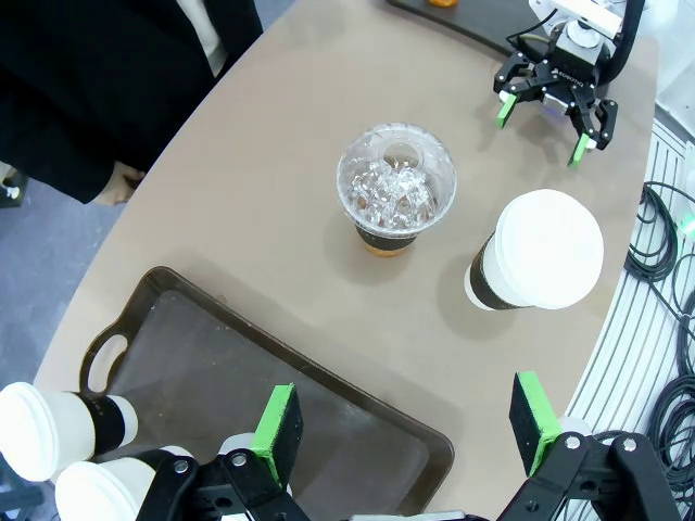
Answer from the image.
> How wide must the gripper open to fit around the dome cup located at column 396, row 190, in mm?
I'd say 89 mm.
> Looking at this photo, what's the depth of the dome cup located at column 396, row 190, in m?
Close to 0.267 m.
